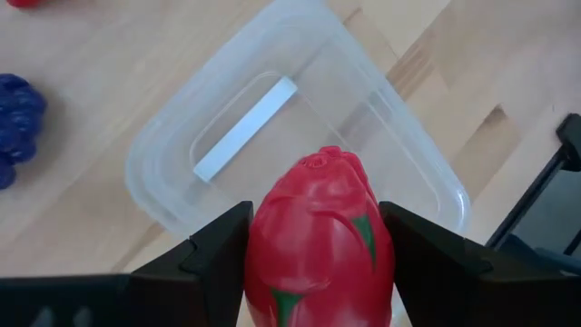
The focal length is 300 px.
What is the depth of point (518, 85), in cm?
25.0
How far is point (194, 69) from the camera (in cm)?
16.8
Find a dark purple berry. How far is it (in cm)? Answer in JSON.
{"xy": [23, 153], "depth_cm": 13.1}
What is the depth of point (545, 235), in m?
0.29
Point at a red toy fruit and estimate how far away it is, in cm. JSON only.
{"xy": [321, 260], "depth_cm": 7.6}
